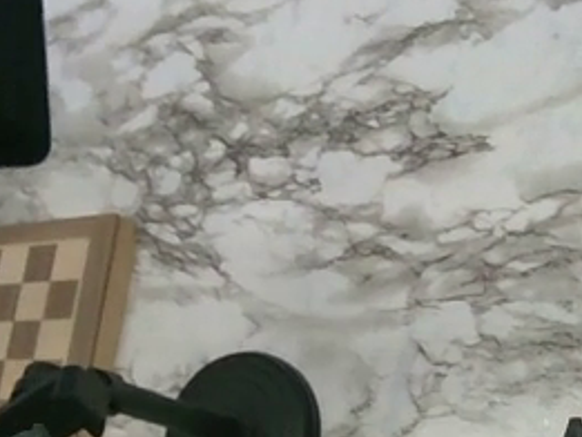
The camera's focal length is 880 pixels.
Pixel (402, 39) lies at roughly 627 mm from the camera.
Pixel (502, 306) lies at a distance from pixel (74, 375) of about 258 mm.
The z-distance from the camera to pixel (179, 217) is 669 mm.
